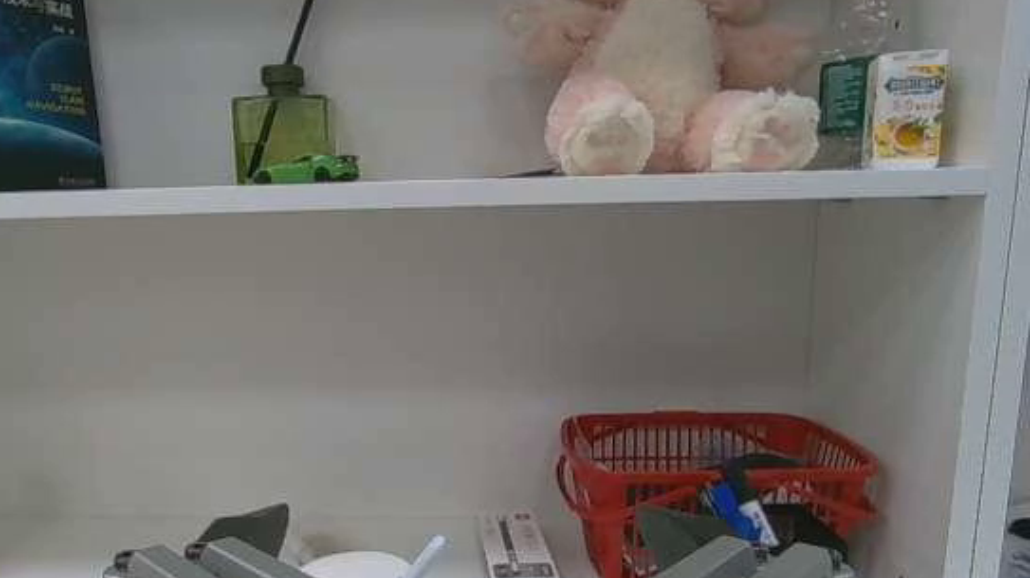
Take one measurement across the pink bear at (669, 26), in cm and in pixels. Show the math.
True size ≈ 21.8 cm
Endpoints: (511, 31), (773, 24)
Size in pixels = √((773 - 511)² + (31 - 24)²) = 262 px
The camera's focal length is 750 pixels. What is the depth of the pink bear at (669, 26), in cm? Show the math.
Depth = focal length · true size / size in pixels = 750 · 21.8 / 262 = 62.4 cm
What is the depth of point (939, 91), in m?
0.502
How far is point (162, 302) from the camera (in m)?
0.775
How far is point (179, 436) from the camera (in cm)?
80.1
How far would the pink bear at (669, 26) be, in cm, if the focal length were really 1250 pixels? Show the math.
Depth = focal length · true size / size in pixels = 1250 · 21.8 / 262 = 104.0 cm
